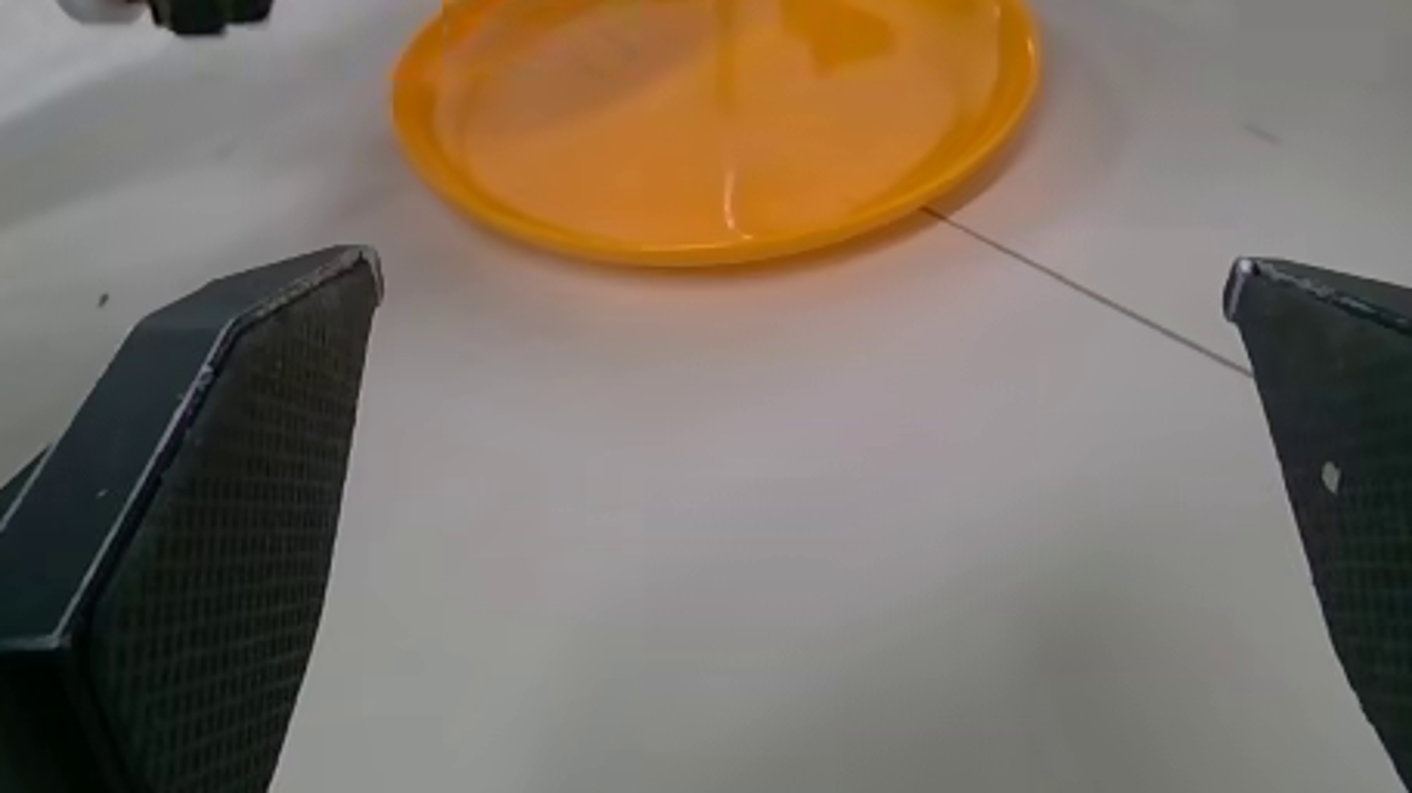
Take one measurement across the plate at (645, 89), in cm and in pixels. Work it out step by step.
Physical size: about 19.4 cm
Edges: (391, 89), (1035, 89)
Apparent size = 1035 - 391 = 644 px
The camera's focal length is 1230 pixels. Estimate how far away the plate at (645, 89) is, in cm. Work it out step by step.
Depth = focal length * physical size / apparent size = 1230 * 19.4 / 644 = 37.1 cm
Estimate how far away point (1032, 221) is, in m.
0.321
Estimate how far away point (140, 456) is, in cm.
6.6
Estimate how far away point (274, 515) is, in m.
0.078
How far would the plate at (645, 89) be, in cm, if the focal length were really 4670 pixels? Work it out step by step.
Depth = focal length * physical size / apparent size = 4670 * 19.4 / 644 = 140.7 cm
